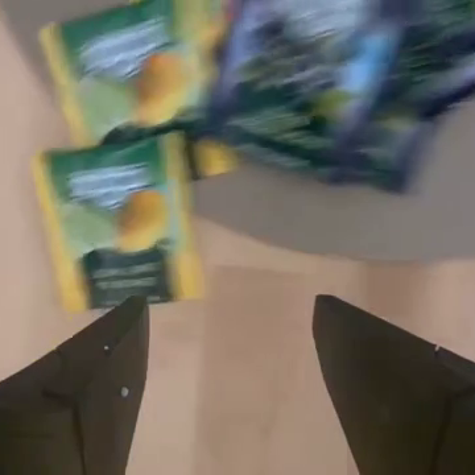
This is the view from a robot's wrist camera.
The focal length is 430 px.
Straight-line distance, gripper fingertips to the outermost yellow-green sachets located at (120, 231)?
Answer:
The separation between the fingertips and the outermost yellow-green sachets located at (120, 231) measures 9.5 centimetres.
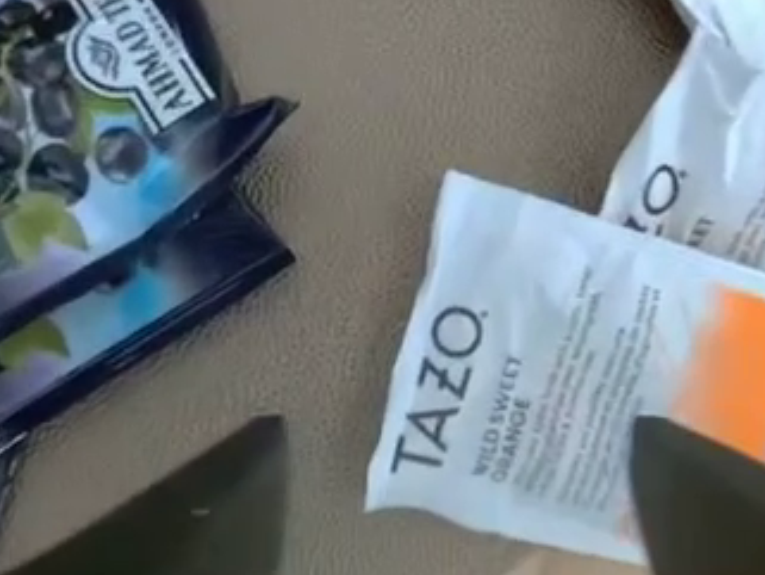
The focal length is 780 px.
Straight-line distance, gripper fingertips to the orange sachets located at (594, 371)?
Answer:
The separation between the fingertips and the orange sachets located at (594, 371) measures 4.5 centimetres.
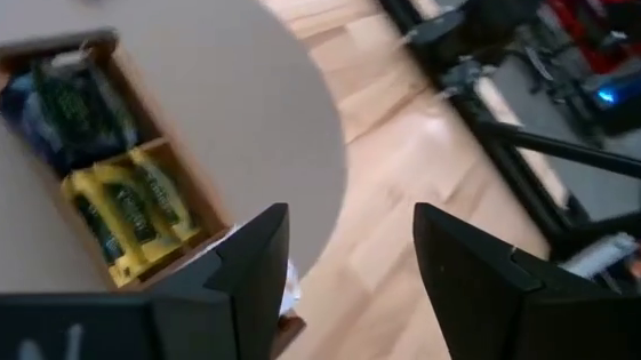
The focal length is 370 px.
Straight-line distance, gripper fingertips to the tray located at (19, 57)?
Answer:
The separation between the fingertips and the tray located at (19, 57) measures 22.6 centimetres.
